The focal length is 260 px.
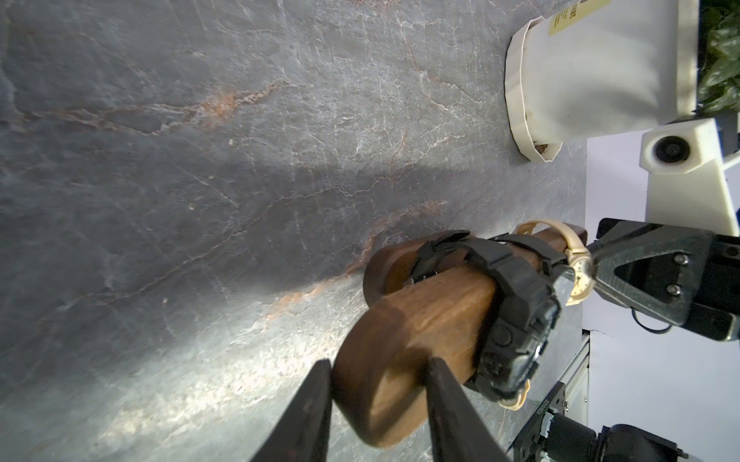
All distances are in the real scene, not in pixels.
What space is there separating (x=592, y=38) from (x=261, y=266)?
0.338 metres

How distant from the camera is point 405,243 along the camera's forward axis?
195 mm

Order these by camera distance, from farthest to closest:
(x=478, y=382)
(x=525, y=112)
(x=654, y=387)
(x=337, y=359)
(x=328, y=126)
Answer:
(x=654, y=387), (x=525, y=112), (x=328, y=126), (x=478, y=382), (x=337, y=359)

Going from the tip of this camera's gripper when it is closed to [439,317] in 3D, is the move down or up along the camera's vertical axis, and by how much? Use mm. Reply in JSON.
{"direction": "up", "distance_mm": 20}

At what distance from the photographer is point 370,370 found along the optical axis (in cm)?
8.2

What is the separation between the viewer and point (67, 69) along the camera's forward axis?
94mm

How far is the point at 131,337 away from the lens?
0.107 metres

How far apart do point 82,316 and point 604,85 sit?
1.286ft

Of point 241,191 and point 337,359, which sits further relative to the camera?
point 241,191

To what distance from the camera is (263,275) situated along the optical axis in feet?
0.458

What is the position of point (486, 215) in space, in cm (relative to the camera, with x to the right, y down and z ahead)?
(12.6, -1.3, 28.8)

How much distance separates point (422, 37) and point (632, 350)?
76.1cm

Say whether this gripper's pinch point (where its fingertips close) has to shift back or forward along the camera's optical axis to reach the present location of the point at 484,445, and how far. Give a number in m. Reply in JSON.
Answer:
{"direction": "back", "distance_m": 0.036}

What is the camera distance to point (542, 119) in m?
0.299

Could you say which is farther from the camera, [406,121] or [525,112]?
[525,112]

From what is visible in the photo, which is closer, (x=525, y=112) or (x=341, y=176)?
(x=341, y=176)

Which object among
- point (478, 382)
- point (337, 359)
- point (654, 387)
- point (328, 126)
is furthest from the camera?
point (654, 387)

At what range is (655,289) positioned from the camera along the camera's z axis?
17.5cm

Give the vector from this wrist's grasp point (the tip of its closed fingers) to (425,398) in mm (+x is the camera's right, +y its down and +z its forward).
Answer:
(20, 10, 3)

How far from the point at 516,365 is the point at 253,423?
5.30 inches

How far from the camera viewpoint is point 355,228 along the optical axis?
0.176 meters

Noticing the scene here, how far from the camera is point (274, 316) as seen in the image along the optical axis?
0.471ft

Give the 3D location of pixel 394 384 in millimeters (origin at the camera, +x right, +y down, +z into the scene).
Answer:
(7, 48, 85)

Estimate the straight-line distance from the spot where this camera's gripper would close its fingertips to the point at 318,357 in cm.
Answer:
7.9

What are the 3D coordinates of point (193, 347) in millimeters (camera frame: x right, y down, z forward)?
(-83, 52, 121)

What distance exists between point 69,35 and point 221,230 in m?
0.082

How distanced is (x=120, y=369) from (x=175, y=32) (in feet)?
0.442
